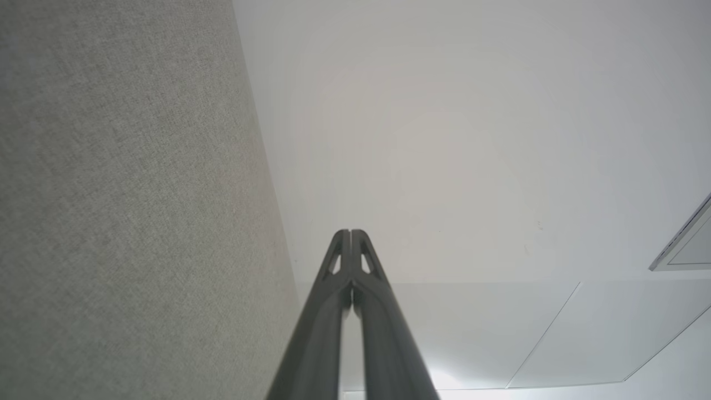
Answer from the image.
Input: I need to know if point column 144, row 233 is closer than 81 millimeters to the camera.
A. No
B. Yes
Output: A
Input: Let me know the depth of point column 325, row 83.
A. 104 millimeters
B. 500 millimeters
C. 228 millimeters
Output: B
Input: How much is the distance from point column 311, row 229 to point column 100, row 153?
A. 333 millimeters
B. 570 millimeters
Output: B
Input: Estimate the camera's range to point column 271, row 56.
A. 262 millimeters
B. 482 millimeters
Output: B
Input: How far away from the viewer does point column 100, row 153 sit?
A. 33 millimeters
B. 143 millimeters
C. 69 millimeters
Output: B
Input: What depth does the camera see point column 311, row 229 at?
A. 701 millimeters
B. 1170 millimeters
Output: A
Input: Compute the depth of point column 105, row 179 in camera coordinates.
A. 146 millimeters
B. 70 millimeters
Output: A
